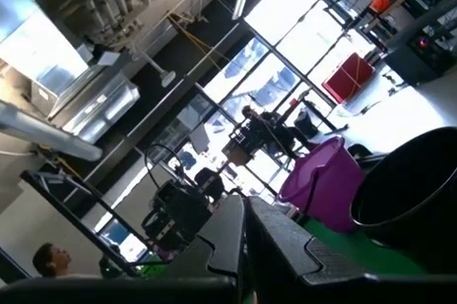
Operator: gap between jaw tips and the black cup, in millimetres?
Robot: 249 millimeters
